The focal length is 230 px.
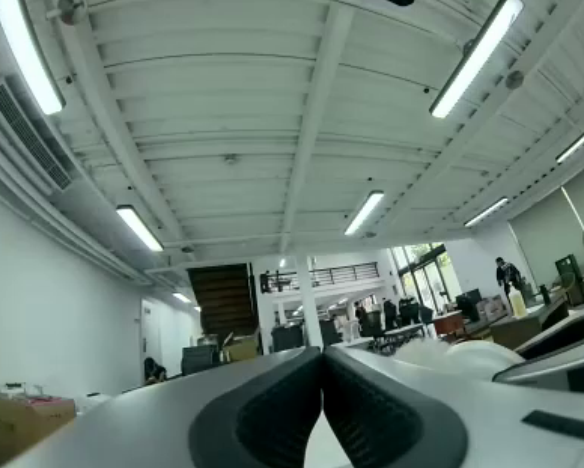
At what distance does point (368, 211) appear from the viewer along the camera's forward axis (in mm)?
3198

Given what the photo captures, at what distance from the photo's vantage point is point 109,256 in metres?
3.173

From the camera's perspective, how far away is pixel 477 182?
11.115ft

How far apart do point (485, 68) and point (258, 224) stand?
374.4 cm

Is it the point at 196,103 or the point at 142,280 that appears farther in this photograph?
the point at 142,280

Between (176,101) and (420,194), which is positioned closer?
(176,101)

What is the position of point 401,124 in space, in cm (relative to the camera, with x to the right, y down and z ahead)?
(117.2, -121.9, 217.0)

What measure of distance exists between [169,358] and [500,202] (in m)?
8.678

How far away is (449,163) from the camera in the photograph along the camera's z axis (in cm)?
256.0

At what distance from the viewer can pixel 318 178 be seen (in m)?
2.937

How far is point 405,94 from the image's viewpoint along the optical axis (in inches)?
71.66

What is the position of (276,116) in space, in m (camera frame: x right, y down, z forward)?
(-0.164, -1.097, 1.996)

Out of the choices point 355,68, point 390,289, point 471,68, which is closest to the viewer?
point 471,68

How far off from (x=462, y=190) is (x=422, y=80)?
2902 millimetres

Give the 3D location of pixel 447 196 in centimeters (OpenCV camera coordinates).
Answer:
(299.3, -74.3, 376.1)

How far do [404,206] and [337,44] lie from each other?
300.3 centimetres

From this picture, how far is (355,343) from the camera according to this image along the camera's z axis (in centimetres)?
384.6

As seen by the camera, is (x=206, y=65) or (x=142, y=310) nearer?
(x=206, y=65)

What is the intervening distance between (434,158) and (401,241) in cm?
259.7

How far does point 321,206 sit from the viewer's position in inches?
142.34

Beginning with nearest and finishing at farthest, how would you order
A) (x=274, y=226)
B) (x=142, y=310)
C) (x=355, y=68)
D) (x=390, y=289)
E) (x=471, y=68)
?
(x=471, y=68) → (x=355, y=68) → (x=274, y=226) → (x=142, y=310) → (x=390, y=289)

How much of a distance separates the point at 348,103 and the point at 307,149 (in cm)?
60.3

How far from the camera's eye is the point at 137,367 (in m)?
4.020
